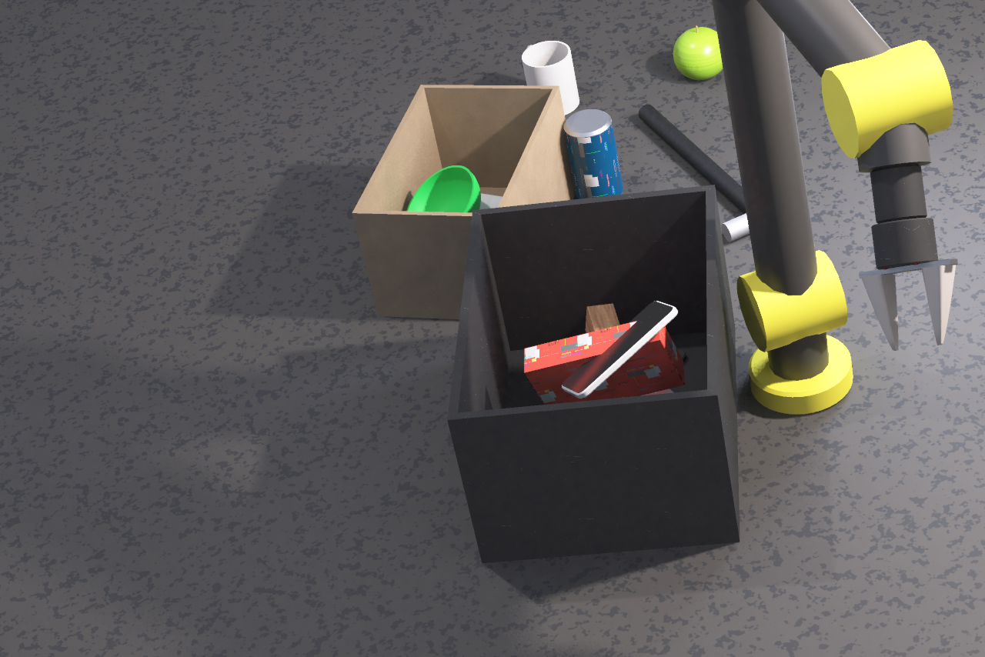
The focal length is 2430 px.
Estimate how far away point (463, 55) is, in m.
3.733
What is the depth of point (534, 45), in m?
3.550
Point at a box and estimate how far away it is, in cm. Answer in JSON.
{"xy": [626, 381], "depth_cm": 286.5}
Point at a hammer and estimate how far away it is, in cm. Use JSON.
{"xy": [702, 167], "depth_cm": 334.6}
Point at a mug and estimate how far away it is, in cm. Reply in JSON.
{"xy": [552, 70], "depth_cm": 350.1}
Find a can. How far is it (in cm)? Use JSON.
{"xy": [592, 154], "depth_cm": 329.6}
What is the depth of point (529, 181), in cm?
319.0
